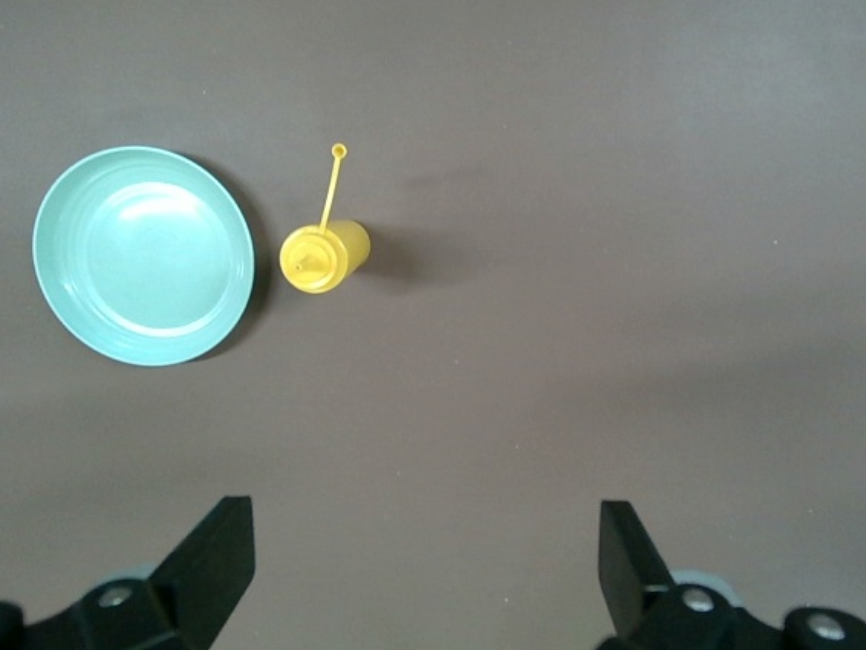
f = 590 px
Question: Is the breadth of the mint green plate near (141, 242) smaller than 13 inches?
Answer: Yes.

